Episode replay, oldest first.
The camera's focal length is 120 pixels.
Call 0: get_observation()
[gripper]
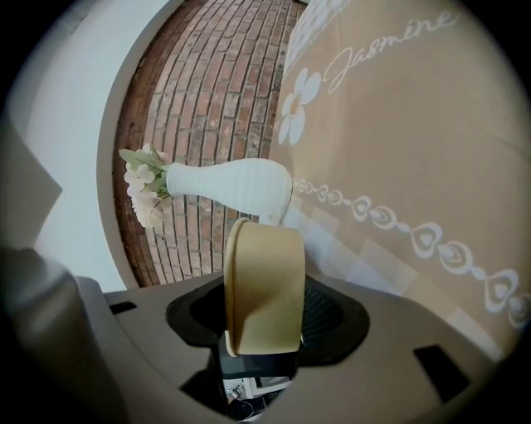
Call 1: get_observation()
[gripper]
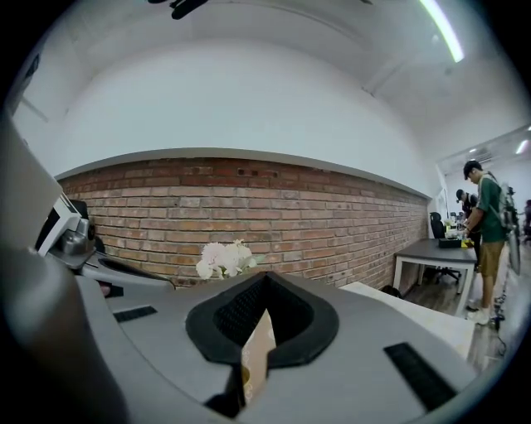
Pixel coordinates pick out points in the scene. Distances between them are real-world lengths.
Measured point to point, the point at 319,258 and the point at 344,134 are 873 mm apart.
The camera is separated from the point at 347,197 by 832 mm.
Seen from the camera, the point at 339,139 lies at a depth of 705 mm.
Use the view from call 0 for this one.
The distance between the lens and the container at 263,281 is 70 mm.
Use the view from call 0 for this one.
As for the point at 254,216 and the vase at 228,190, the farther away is the point at 254,216.
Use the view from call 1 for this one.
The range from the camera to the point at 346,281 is 751 mm.
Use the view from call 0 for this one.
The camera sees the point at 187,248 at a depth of 566 mm.
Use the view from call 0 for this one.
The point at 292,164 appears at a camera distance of 220 mm.
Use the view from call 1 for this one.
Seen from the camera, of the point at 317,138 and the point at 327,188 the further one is the point at 327,188.
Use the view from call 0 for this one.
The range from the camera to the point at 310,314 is 62 mm.
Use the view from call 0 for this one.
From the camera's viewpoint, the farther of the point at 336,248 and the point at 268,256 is the point at 336,248.
